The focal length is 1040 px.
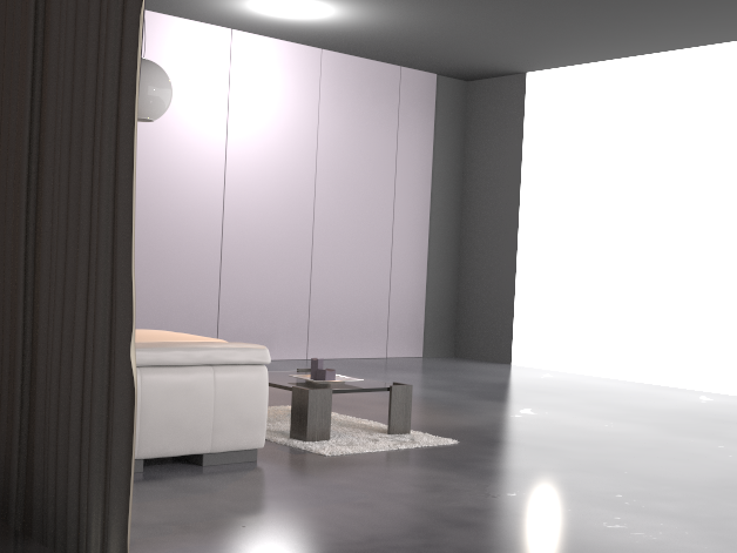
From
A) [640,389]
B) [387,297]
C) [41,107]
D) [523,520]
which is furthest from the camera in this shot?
[387,297]

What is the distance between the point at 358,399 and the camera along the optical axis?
7199 millimetres

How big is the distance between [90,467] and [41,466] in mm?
344

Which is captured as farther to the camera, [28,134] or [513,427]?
[513,427]

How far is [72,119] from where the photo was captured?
97.8 inches

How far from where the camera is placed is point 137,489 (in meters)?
4.11

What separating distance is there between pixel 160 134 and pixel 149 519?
19.3ft

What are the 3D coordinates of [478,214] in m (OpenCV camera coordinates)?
(1.18, -0.67, 11.11)

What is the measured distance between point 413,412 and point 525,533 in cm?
303

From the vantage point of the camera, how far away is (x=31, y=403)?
2685 millimetres

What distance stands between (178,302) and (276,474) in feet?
16.1

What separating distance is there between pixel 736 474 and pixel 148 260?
220 inches

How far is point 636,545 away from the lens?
3546 mm

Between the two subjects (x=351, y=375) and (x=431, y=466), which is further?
(x=351, y=375)

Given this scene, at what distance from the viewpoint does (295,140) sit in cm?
991

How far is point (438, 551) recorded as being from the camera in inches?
133

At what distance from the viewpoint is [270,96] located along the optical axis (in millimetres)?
9723

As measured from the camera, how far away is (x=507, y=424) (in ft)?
20.8

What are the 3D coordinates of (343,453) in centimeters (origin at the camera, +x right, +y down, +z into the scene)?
(-12, 86, 505)

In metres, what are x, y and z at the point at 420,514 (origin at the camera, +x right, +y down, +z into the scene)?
(0.20, 0.89, 3.87)

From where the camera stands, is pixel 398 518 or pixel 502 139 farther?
pixel 502 139

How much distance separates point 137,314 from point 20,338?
6.34m

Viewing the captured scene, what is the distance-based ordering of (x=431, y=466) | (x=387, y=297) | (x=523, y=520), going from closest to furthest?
(x=523, y=520)
(x=431, y=466)
(x=387, y=297)
